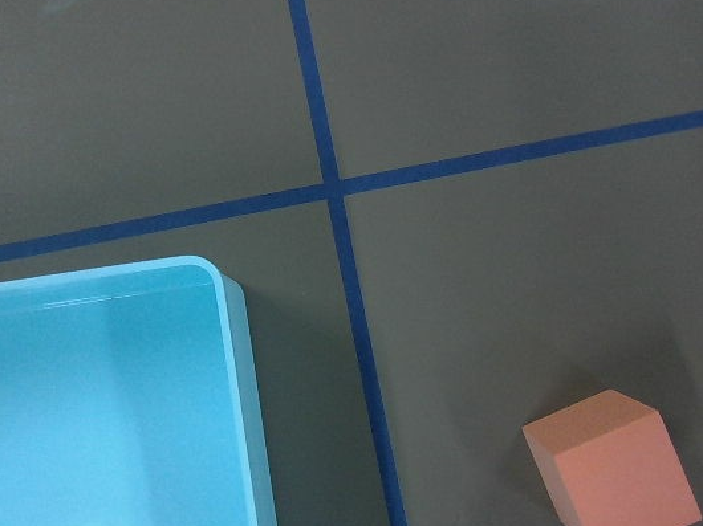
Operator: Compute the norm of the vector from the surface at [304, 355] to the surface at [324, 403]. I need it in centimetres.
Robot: 3.1 centimetres
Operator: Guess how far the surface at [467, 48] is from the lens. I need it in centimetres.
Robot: 37.8 centimetres
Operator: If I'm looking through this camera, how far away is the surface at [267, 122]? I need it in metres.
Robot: 0.376 metres
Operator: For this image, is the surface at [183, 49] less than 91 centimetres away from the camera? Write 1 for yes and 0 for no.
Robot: 1
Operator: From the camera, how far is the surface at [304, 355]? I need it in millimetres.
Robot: 370 millimetres
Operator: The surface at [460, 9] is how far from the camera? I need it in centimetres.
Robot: 37.9 centimetres
